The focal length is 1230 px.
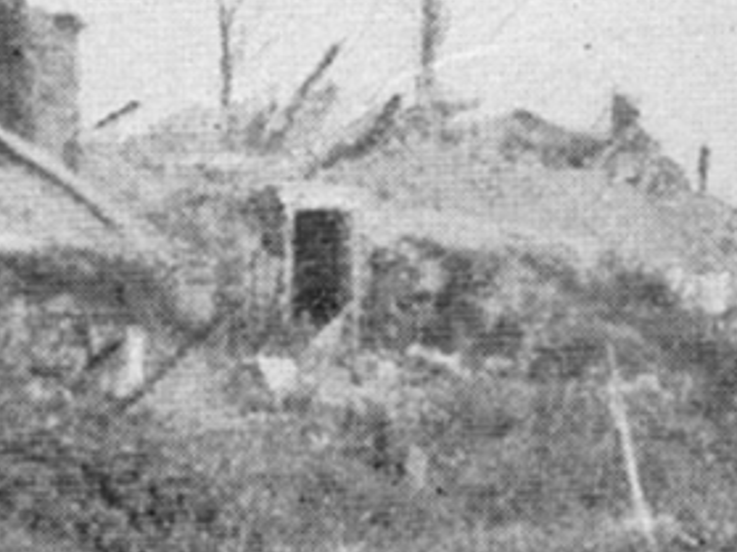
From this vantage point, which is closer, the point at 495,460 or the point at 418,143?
the point at 495,460

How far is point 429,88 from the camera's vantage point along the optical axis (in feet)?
65.6

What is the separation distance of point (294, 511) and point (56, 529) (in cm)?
151

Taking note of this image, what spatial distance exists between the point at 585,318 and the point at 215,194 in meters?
4.60

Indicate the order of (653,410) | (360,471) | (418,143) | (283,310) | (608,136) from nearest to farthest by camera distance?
(360,471) < (653,410) < (283,310) < (418,143) < (608,136)

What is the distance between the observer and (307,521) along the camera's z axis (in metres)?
7.59

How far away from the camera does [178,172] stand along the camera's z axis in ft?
54.5

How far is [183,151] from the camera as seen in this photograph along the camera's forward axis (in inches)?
770

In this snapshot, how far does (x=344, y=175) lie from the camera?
17.2 m

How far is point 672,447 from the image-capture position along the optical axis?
9833 mm

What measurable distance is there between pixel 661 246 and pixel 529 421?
360 inches

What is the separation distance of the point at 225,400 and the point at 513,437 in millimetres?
2320

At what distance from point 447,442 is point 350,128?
10109 millimetres

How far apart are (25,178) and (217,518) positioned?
647 centimetres

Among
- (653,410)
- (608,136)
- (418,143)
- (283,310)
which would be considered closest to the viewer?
(653,410)

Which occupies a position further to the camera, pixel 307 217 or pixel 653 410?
pixel 307 217

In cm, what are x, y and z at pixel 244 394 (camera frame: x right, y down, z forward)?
(-105, 99, 1019)

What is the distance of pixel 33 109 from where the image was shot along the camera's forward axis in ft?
50.2

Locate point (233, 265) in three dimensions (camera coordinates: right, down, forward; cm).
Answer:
(-148, -12, 1326)

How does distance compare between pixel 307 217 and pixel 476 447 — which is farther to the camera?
pixel 307 217

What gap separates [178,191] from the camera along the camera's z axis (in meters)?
15.5

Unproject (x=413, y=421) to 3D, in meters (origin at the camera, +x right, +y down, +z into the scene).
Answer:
(0.33, 1.14, 9.79)

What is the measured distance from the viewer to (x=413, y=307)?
13.9m
